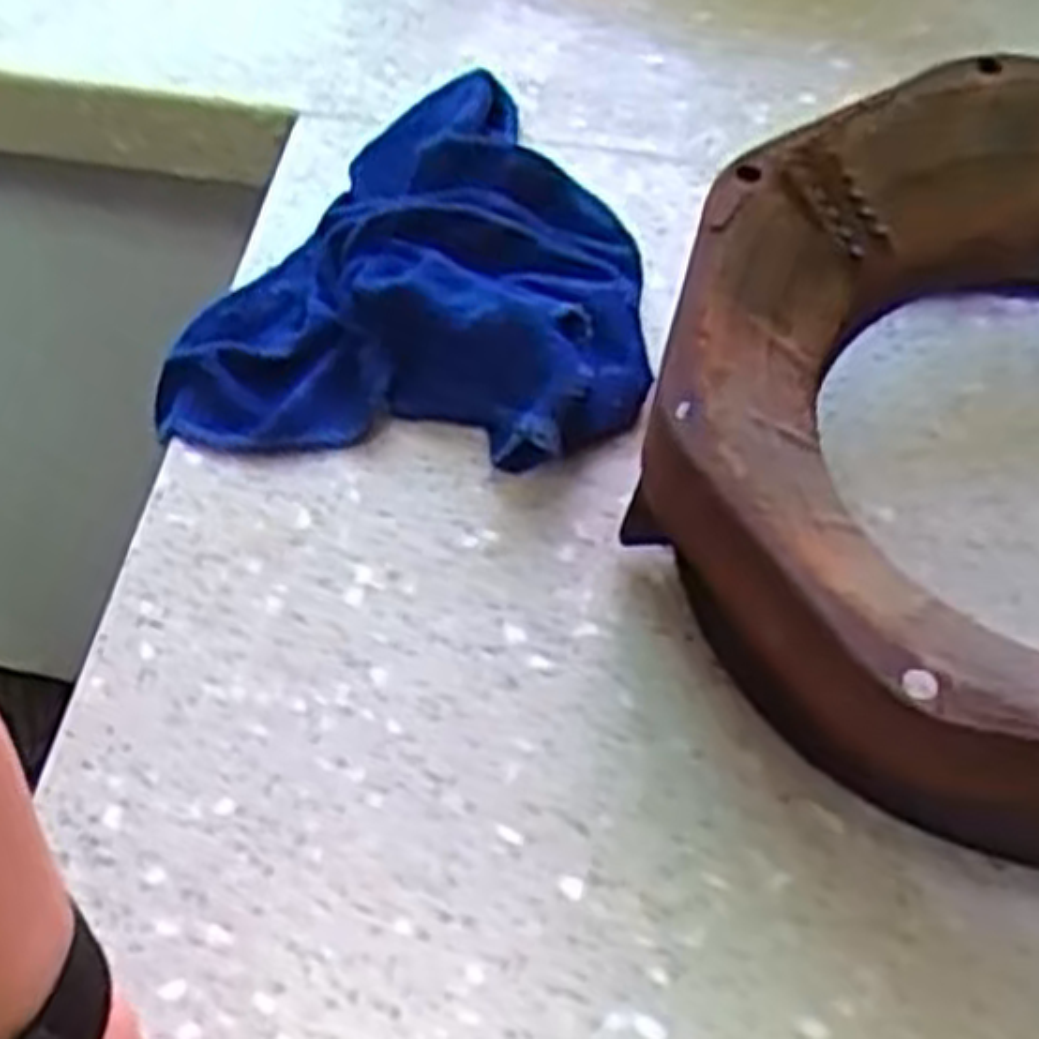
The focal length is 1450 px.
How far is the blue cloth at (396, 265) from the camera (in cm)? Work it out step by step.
Endpoints: (159, 373), (652, 373)
Physical size ≈ 16.8 cm
Size in pixels = 652 - 159 = 493 px
Distance from the camera = focal length · physical size / size in pixels = 1450 · 16.8 / 493 = 49.4 cm
